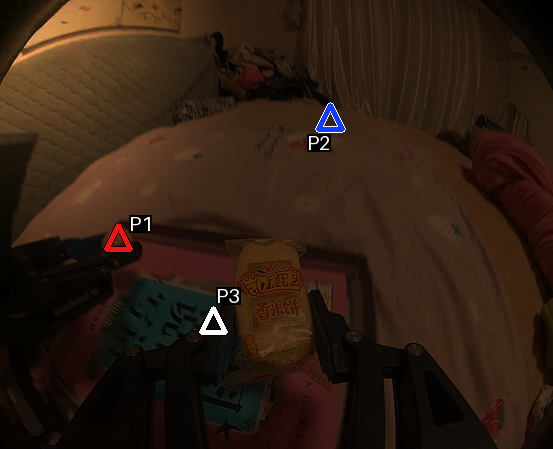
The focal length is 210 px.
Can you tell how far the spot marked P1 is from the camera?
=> I'd estimate 6.1 inches.
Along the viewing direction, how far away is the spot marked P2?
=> About 33.0 inches from the camera.
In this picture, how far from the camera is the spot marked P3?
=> 3.4 inches, roughly.
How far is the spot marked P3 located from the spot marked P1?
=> 5.5 inches or so.
